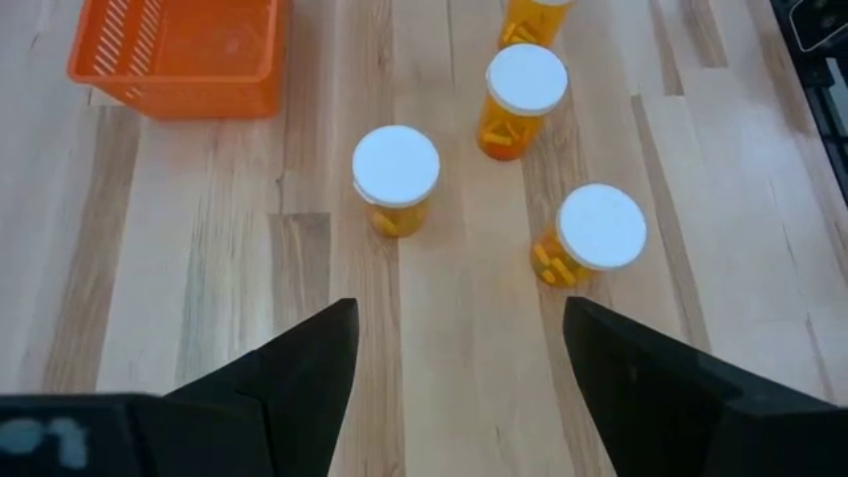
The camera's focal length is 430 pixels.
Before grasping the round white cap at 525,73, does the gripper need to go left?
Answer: no
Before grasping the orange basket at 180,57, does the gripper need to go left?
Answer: yes
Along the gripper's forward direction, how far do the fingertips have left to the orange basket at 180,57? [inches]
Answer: 9.4
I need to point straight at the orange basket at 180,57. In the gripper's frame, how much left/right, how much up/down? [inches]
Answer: 7.5 left, 3.0 up
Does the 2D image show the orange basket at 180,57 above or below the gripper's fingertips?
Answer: above
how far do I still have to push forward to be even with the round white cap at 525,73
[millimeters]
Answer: 165
